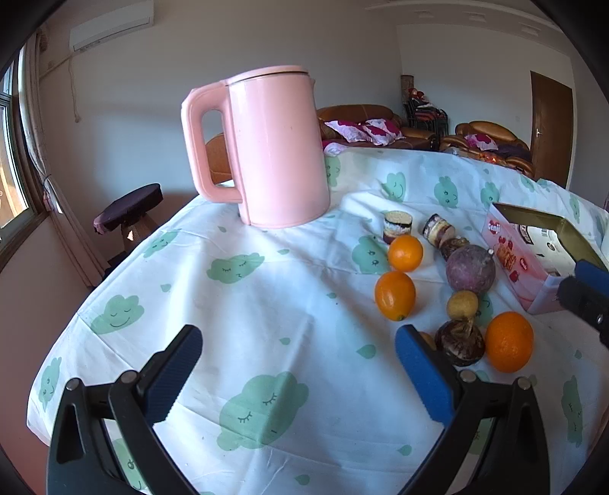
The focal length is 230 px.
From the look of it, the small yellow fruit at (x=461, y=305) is 15 cm from the camera.
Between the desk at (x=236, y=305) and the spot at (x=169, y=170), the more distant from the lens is the spot at (x=169, y=170).
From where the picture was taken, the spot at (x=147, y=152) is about 159 cm away.
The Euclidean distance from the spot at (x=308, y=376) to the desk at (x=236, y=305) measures 10 cm.
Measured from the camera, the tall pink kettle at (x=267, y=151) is 26 cm away.
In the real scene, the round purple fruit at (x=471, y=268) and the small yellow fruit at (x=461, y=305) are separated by 3 cm, point to point.
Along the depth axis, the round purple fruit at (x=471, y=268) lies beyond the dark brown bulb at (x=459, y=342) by 3 cm.
